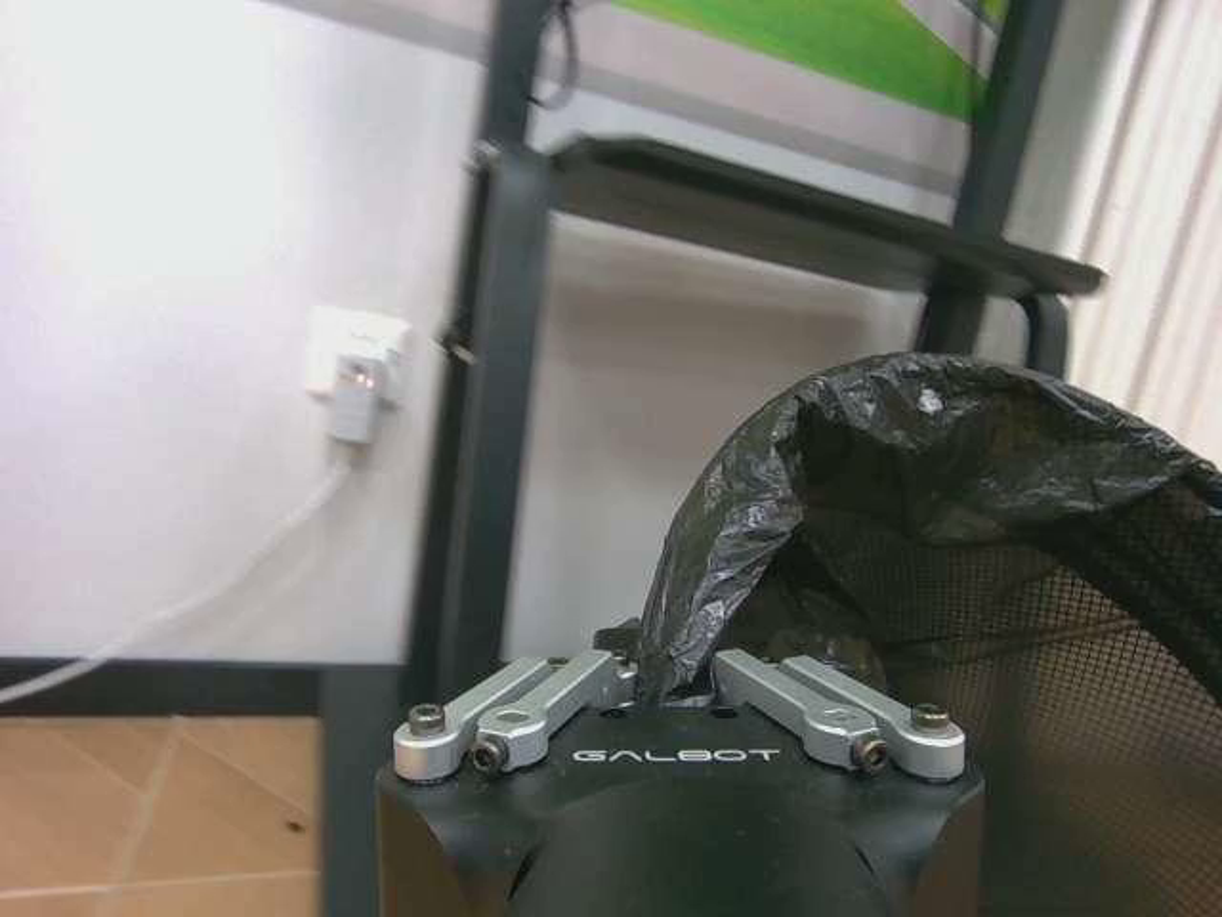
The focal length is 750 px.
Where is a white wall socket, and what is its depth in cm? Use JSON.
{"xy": [340, 333], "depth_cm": 72.8}
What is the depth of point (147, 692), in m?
0.752
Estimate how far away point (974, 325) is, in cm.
81.4
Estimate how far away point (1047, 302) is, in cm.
69.9
